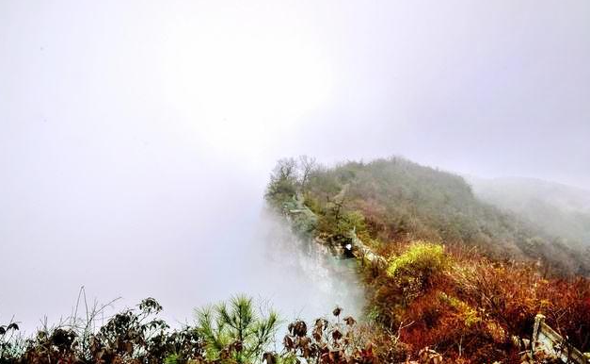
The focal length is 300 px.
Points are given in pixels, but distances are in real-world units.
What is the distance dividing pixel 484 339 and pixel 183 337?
7.22 metres

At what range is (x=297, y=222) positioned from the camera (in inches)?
809

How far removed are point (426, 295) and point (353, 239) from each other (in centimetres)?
637

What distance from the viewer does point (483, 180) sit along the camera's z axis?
6346cm

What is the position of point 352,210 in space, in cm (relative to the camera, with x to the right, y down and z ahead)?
(395, 200, 2063)

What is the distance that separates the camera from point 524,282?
8.49 metres

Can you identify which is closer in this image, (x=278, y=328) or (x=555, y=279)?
(x=278, y=328)

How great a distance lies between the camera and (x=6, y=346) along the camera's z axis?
5.59 metres

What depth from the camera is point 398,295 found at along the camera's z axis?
37.9 ft

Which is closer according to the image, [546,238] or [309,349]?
[309,349]

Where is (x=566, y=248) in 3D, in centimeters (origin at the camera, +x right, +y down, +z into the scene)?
(2377, 584, 2615)

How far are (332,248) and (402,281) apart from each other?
5.56 m

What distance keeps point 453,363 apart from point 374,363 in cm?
321

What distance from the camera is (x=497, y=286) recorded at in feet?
27.5

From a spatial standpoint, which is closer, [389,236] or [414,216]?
[389,236]

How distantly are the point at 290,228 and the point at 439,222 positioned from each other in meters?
11.7

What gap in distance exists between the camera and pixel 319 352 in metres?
4.23

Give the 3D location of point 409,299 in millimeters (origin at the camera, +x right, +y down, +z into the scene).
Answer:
(4214, 4313, 11004)

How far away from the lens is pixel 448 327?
809 cm

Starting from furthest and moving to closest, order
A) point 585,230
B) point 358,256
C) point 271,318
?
point 585,230, point 358,256, point 271,318

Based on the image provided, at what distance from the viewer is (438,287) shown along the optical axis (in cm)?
1055

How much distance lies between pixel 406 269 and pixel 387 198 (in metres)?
14.8

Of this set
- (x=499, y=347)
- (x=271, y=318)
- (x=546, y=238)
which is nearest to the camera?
(x=271, y=318)
